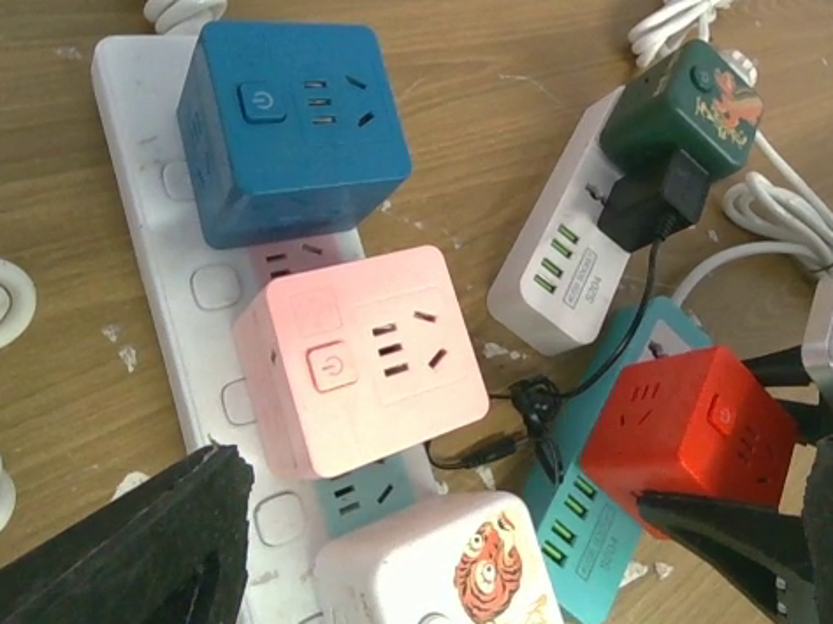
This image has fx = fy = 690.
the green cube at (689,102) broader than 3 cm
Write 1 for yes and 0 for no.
1

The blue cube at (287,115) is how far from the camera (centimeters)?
~21.8 cm

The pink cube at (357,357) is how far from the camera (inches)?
~8.0 in

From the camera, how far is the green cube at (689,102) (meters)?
~0.330 m

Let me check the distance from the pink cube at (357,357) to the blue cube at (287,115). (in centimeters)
~8.0 cm

